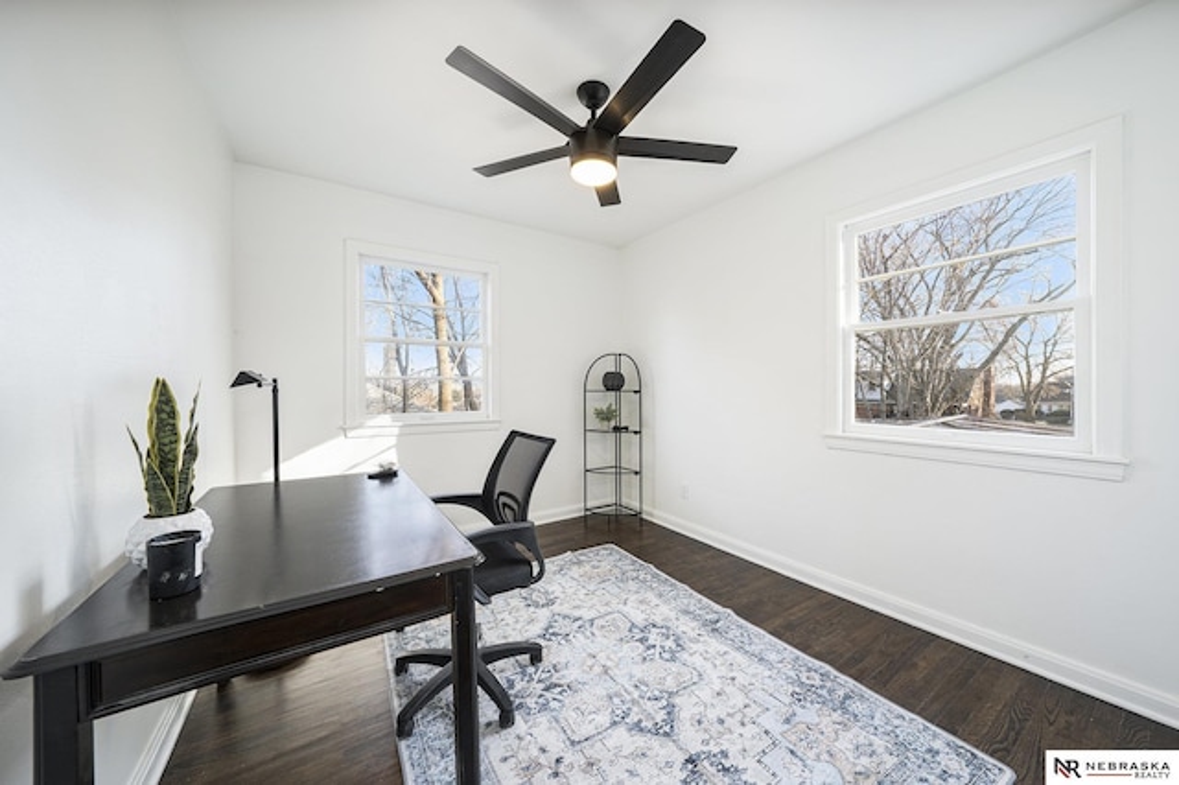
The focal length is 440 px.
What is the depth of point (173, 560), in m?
0.911
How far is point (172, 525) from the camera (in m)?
1.000
